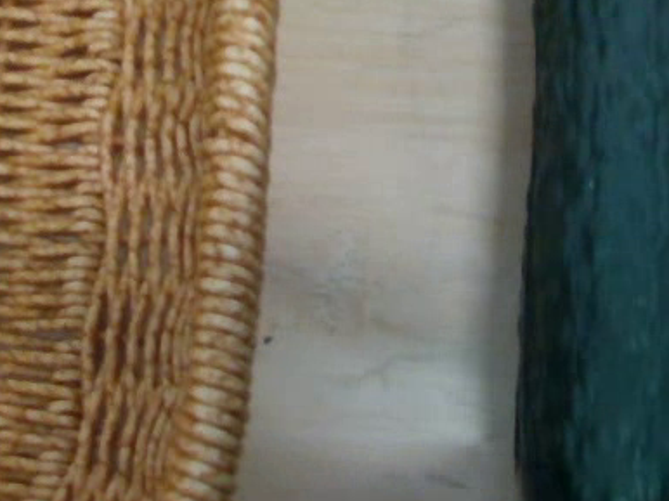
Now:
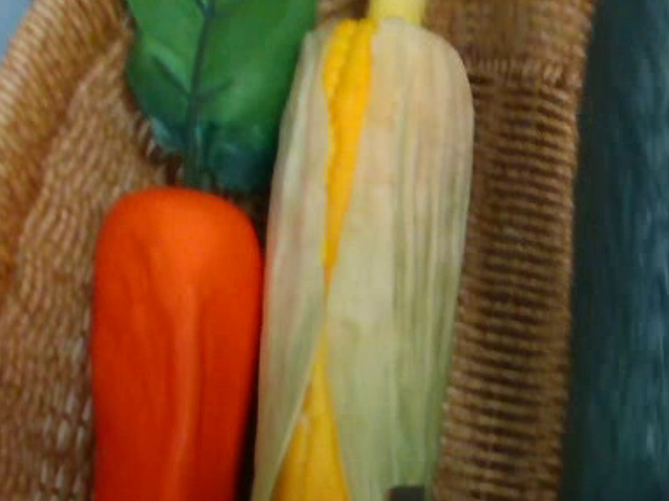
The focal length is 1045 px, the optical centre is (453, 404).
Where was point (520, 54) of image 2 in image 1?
out of view
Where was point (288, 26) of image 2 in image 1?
out of view
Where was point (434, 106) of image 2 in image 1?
out of view
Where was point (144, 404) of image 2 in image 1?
out of view
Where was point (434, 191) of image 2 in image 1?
out of view
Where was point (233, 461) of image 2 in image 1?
out of view
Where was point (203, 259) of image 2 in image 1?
out of view
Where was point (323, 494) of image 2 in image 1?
out of view
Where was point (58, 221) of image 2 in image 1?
out of view
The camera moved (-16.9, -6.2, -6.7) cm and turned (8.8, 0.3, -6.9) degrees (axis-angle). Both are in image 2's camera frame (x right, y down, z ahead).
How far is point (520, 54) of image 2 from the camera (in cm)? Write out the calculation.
Same point in image 1: out of view, so can't triangulate
Estimated depth ≈ 33.7 cm
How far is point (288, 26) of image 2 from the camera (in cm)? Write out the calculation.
Same point in image 1: out of view, so can't triangulate
Estimated depth ≈ 30.8 cm
